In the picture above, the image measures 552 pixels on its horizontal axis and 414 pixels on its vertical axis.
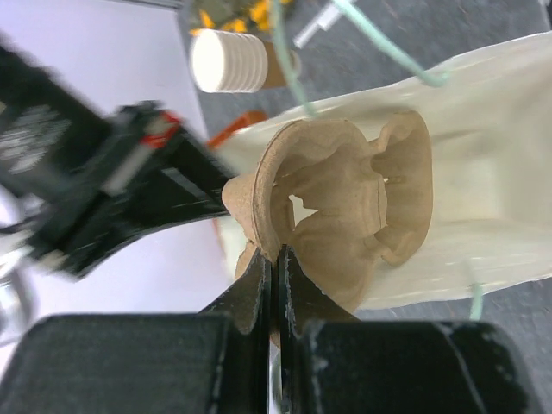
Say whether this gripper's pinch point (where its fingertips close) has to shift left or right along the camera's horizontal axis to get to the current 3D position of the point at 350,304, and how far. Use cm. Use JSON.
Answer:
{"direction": "right", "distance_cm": 3.6}

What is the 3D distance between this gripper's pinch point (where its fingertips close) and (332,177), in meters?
0.053

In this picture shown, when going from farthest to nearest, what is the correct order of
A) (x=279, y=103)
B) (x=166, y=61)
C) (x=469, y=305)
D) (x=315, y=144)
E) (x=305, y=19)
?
(x=166, y=61)
(x=279, y=103)
(x=305, y=19)
(x=469, y=305)
(x=315, y=144)

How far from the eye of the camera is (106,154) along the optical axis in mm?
157

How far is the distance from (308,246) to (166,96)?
0.790m

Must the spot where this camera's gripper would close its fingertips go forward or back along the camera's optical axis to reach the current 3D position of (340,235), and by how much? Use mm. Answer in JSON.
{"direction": "forward", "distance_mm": 34}

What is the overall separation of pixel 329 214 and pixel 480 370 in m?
0.153

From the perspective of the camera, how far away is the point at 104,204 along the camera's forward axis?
16.9 cm

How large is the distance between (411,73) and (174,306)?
2.214ft

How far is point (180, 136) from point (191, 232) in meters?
0.682

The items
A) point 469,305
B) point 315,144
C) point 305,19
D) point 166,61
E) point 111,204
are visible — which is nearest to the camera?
point 315,144

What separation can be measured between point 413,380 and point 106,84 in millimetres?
887

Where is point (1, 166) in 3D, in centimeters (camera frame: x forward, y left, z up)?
(15.0, 12.5, 1.9)

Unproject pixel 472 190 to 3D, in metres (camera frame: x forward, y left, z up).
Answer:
(0.304, -0.173, 0.016)

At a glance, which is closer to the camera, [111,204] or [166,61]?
[111,204]

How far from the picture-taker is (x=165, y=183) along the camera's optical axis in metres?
0.195

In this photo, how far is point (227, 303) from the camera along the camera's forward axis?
8.3 cm

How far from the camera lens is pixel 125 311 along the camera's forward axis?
0.719m

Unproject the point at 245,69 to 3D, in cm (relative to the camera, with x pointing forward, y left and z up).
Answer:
(50.9, 5.4, 21.0)

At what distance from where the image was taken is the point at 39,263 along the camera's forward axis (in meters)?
0.151

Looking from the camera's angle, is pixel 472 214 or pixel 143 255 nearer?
pixel 472 214

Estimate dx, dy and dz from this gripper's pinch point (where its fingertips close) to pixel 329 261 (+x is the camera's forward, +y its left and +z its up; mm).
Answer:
(28, -27, -9)

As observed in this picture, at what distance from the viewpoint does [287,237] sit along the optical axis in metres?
0.165

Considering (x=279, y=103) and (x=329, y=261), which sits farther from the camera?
(x=279, y=103)

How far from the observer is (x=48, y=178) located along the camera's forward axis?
0.157 meters

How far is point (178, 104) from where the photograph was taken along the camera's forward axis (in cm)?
85.7

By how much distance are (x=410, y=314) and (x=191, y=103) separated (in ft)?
2.339
